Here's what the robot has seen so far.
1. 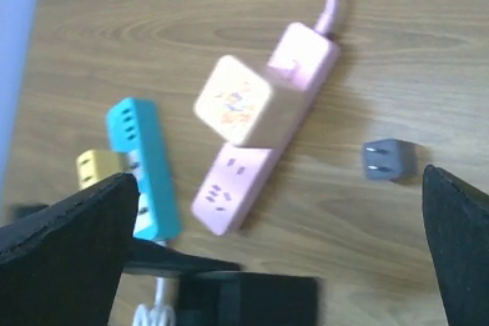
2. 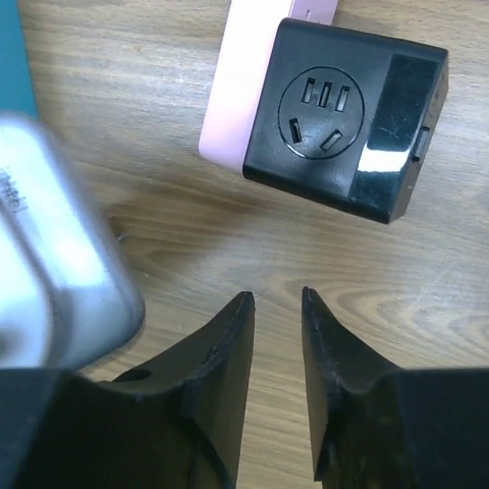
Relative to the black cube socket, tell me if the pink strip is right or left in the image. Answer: Left
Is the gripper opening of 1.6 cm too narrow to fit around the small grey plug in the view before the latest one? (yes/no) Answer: Yes
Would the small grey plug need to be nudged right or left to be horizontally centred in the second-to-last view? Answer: Left
